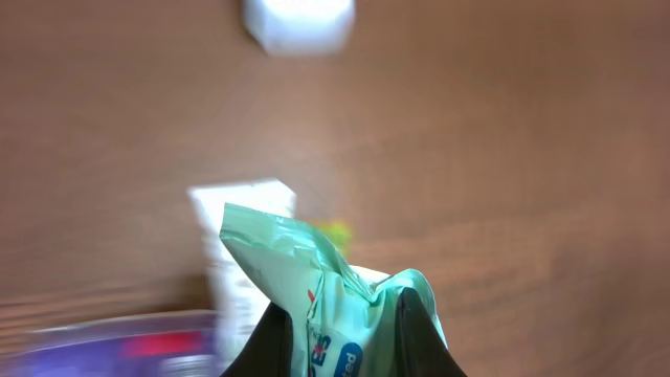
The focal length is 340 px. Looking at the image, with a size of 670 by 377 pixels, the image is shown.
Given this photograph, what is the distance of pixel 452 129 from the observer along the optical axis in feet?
1.25

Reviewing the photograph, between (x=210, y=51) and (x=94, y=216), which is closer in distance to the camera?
(x=94, y=216)

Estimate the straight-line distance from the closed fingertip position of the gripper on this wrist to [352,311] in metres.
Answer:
0.01

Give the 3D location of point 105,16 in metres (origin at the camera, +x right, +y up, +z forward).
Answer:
(-0.205, 0.153, 0.297)

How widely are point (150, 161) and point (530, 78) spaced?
444 millimetres

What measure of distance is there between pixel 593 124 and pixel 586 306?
234mm

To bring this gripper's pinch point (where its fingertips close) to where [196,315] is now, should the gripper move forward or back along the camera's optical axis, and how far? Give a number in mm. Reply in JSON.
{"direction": "forward", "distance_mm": 148}

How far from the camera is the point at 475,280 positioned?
354mm

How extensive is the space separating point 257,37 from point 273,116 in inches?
3.21

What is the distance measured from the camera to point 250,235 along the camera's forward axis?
0.313 ft

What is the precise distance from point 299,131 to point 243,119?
5.4 cm

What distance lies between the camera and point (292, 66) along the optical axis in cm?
33.9

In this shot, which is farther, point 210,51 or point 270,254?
point 210,51

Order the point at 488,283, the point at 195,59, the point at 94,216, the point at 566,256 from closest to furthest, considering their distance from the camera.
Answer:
the point at 94,216 < the point at 195,59 < the point at 488,283 < the point at 566,256

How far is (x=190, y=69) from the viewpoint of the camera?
0.31 metres

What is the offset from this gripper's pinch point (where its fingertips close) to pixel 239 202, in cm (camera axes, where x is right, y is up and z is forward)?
(-8.2, 2.3, 19.4)

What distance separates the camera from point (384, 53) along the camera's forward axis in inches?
14.66

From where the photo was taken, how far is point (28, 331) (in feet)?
0.80

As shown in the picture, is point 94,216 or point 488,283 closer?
point 94,216

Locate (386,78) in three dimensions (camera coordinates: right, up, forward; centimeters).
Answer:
(5.4, 12.1, 36.8)

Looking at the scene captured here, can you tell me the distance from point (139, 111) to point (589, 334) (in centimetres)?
52.1

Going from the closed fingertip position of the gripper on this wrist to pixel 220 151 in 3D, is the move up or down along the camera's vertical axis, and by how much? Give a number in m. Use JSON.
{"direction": "up", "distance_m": 0.068}

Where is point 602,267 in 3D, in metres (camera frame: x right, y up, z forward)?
(0.320, -0.094, 0.405)

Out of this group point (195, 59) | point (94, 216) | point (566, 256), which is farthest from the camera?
point (566, 256)

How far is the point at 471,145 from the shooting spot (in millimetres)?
383

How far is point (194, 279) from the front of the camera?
0.28 m

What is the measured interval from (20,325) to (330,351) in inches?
11.21
